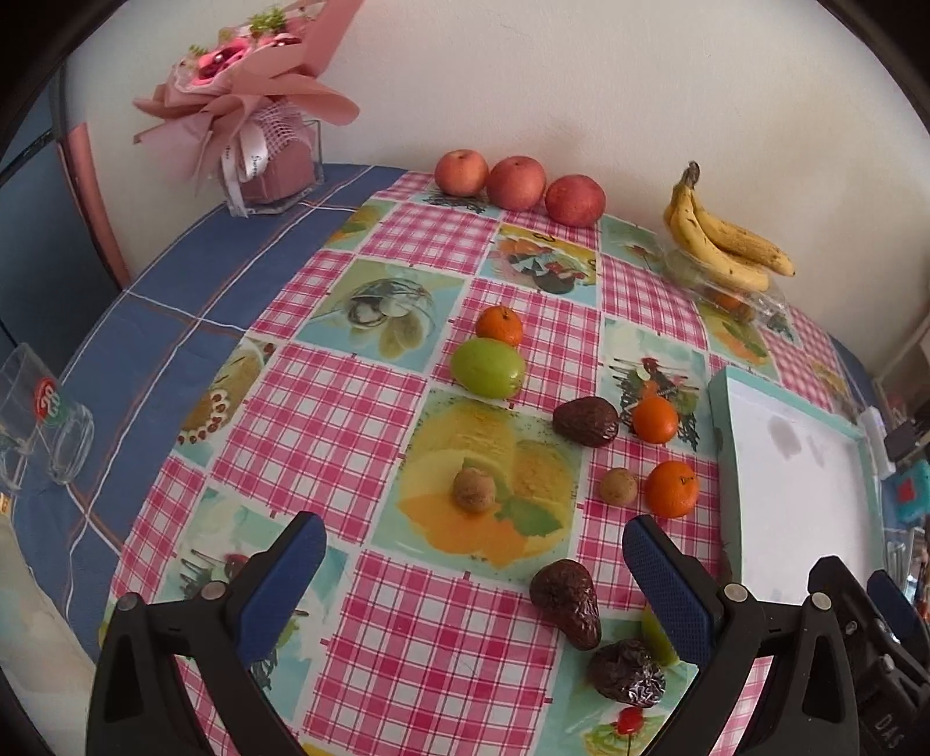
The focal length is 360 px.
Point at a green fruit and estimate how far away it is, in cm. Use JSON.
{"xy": [489, 368], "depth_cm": 22.6}
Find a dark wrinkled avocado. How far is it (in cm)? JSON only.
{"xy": [563, 586], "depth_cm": 16.0}
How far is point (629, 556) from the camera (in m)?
0.10
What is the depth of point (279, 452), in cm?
21.0
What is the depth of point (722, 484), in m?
0.22
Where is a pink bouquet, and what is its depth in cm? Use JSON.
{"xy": [266, 145], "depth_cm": 25.4}
